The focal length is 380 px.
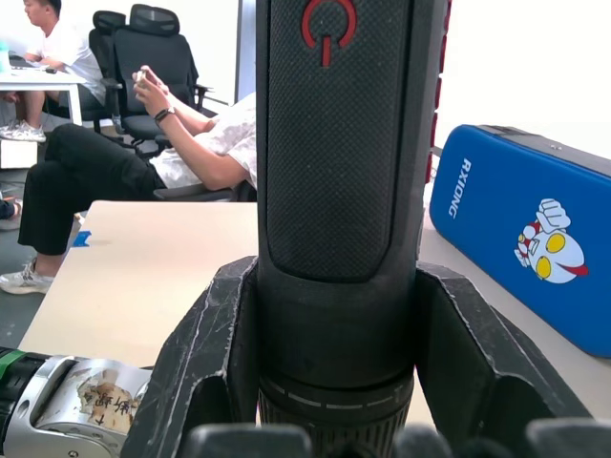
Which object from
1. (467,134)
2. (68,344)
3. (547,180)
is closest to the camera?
(68,344)

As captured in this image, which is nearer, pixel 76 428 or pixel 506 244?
pixel 76 428

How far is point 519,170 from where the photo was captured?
509 millimetres

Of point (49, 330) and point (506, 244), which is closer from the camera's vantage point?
point (49, 330)

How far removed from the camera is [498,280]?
542mm

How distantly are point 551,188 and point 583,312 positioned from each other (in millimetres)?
153

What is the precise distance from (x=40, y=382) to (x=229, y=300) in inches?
8.09

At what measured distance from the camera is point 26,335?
13.61 inches

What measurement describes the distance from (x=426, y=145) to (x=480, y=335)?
0.110 feet

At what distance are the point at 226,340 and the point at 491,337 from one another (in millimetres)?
43

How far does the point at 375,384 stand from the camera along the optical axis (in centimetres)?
7.8

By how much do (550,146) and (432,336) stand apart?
56.3 cm

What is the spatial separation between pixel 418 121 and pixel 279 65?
2.5 centimetres

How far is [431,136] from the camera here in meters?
0.07

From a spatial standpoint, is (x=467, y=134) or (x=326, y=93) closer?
(x=326, y=93)

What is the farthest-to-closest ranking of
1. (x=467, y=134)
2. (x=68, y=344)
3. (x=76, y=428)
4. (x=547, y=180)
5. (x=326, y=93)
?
1. (x=467, y=134)
2. (x=547, y=180)
3. (x=68, y=344)
4. (x=76, y=428)
5. (x=326, y=93)

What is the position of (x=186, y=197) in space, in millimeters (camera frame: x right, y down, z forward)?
(-377, -88, 1154)

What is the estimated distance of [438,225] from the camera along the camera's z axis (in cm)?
66.6

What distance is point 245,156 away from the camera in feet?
3.80

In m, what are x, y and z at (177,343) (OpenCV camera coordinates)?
(-0.022, 0.020, 0.061)

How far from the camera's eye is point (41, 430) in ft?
0.63

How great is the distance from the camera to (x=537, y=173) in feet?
1.59

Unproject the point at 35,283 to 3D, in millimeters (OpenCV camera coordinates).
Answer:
(-1100, 236, 1485)
